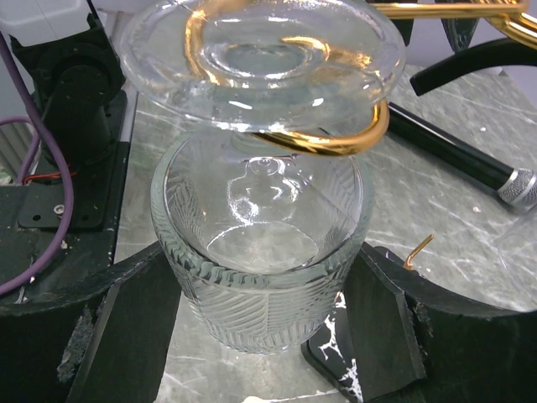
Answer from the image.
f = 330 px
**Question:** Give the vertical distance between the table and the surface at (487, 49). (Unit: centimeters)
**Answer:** It's 24.4 cm up.

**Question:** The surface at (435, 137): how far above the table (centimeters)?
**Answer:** It's 2.9 cm up.

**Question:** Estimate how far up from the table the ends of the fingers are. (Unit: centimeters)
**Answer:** I'd estimate 16.8 cm.

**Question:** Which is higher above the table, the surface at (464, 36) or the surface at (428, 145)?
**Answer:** It's the surface at (464, 36).

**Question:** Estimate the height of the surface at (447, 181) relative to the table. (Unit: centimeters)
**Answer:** It's 0.0 cm up.

